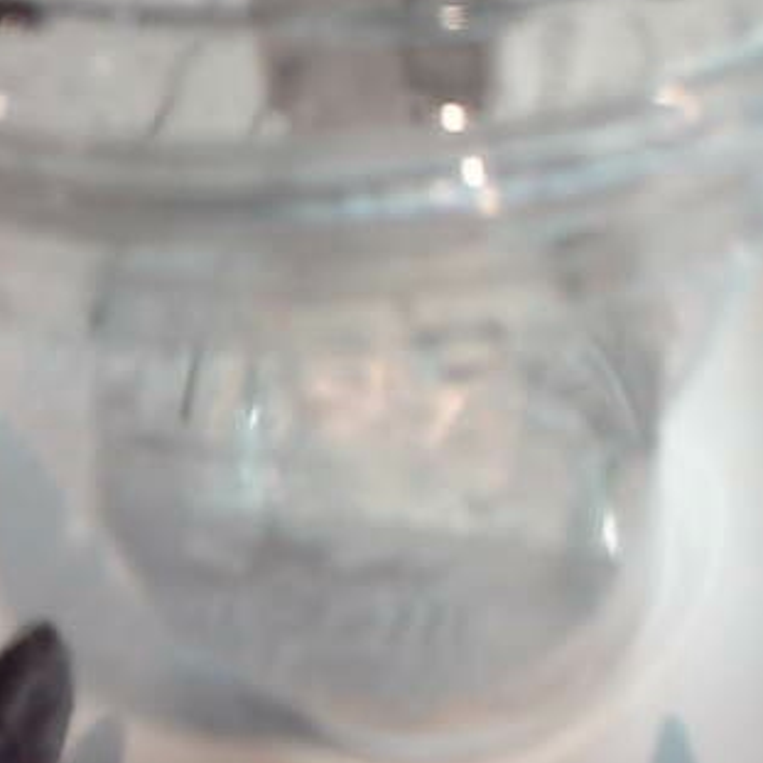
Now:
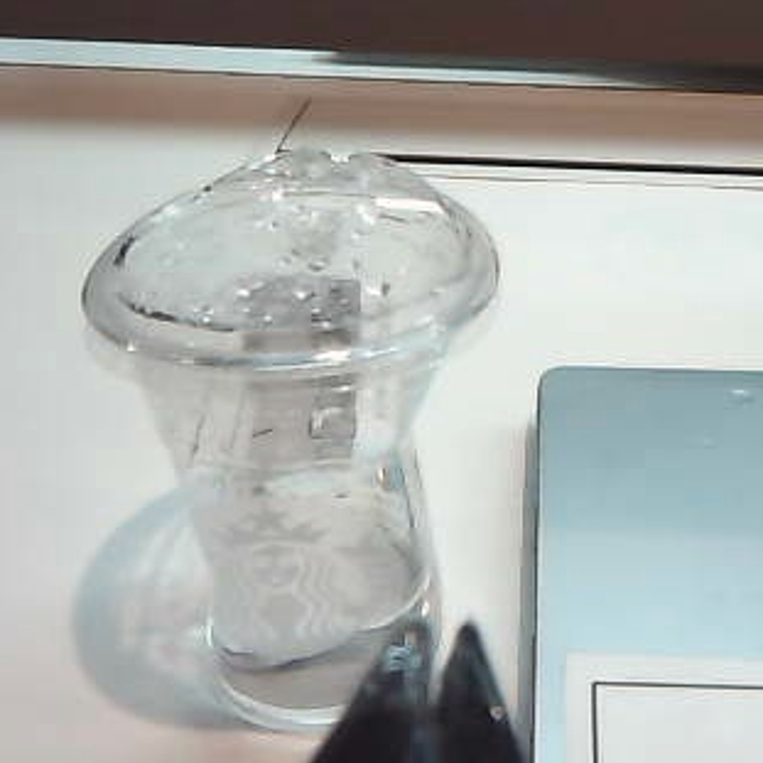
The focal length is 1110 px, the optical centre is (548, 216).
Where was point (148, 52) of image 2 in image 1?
out of view
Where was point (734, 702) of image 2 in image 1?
out of view
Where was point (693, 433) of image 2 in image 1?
out of view
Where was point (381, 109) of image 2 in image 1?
out of view
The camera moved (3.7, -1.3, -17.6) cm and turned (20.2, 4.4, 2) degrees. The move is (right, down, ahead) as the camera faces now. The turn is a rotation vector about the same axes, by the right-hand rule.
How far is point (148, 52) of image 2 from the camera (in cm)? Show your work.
Same point in image 1: out of view, so can't triangulate
Depth by eye ≈ 73.0 cm
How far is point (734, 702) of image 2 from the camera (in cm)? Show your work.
Same point in image 1: out of view, so can't triangulate
Depth by eye ≈ 27.2 cm
